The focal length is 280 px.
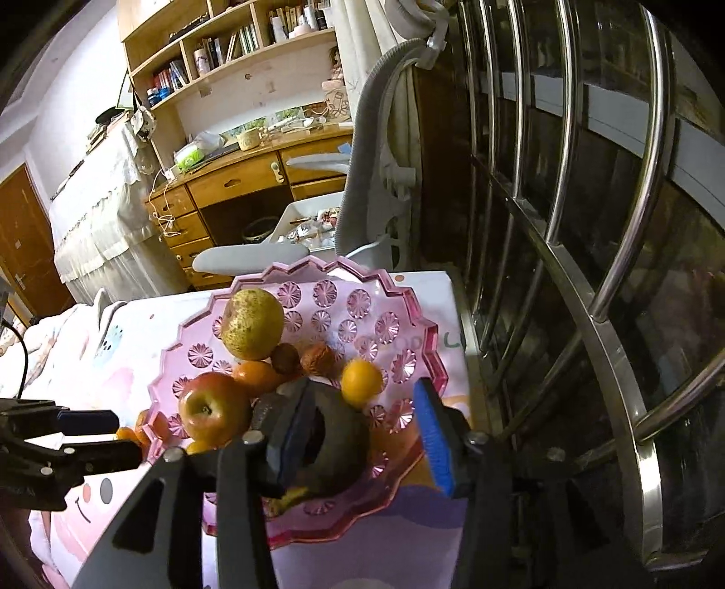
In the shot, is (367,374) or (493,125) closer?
(367,374)

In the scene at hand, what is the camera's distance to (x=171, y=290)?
140.7cm

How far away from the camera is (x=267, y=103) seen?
3.794 feet

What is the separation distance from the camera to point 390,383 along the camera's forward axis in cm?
22.9

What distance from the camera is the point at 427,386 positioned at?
10.7cm

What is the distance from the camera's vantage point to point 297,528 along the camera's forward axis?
0.128 metres

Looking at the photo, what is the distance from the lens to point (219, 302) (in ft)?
0.955

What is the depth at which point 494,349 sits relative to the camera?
2.038 ft

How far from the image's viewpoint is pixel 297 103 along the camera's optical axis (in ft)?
3.823

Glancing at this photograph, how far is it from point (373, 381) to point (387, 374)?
22 mm

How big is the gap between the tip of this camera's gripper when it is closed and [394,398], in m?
0.095

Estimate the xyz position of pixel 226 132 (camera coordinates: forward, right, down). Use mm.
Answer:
(1264, -832, -1088)

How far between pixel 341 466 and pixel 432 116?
2.421ft

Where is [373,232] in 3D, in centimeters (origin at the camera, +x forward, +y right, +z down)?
(51.8, 1.8, -15.2)

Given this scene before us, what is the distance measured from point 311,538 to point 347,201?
1.426 ft

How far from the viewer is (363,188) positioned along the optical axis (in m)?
0.413

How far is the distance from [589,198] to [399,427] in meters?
0.280

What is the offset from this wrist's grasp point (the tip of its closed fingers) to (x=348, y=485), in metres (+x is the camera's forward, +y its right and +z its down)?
(0.025, -0.011, 0.076)

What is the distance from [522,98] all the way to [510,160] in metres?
0.143

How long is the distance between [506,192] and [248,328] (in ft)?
1.357

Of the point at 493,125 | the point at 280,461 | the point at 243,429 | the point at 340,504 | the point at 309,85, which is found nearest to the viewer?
the point at 280,461

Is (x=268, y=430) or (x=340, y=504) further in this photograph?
(x=340, y=504)

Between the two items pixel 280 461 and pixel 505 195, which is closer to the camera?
pixel 280 461

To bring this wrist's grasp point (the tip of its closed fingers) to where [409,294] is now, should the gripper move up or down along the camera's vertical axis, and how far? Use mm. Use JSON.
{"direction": "up", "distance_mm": 52}

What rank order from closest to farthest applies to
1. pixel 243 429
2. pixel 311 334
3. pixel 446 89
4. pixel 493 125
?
pixel 243 429 < pixel 311 334 < pixel 493 125 < pixel 446 89

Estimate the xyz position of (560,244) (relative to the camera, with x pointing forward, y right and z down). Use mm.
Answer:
(262, 234, -80)

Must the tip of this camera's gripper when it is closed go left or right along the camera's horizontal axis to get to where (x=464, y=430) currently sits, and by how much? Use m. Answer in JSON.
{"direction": "right", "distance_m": 0.033}
